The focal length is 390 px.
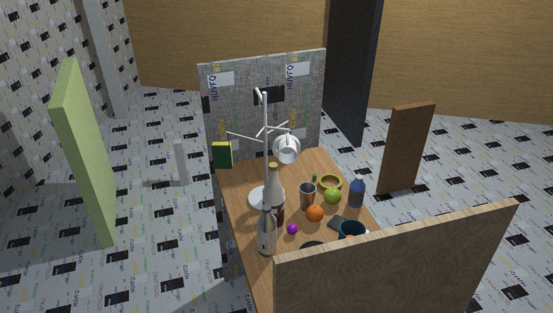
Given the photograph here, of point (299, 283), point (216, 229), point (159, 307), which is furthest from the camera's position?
point (216, 229)

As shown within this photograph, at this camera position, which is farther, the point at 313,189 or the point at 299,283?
the point at 313,189

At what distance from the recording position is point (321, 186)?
5.330 feet

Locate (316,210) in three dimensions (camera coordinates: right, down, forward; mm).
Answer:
(149, 198, 1451)

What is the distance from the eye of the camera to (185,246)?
2597mm

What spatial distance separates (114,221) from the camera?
8.945ft

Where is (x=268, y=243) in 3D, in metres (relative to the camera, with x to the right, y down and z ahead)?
(-0.025, 0.291, 1.309)

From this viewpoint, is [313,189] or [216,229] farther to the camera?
[216,229]

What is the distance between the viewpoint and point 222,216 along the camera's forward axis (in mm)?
2053

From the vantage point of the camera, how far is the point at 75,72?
2.400 metres

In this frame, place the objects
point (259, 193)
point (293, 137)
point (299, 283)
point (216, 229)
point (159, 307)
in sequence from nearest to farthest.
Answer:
1. point (299, 283)
2. point (293, 137)
3. point (259, 193)
4. point (159, 307)
5. point (216, 229)

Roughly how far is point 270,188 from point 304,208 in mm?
260

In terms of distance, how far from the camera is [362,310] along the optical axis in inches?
36.15

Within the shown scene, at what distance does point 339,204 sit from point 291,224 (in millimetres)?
249

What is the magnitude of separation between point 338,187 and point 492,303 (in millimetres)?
1383

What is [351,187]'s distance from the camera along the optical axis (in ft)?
4.932

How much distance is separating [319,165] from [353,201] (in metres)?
0.294

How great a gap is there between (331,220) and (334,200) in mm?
84

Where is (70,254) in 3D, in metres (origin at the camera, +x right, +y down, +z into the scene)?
(-1.350, 0.639, 2.541)

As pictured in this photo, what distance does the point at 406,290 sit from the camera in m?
0.925

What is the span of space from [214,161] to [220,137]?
1.043 feet

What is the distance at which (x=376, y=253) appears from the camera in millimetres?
798
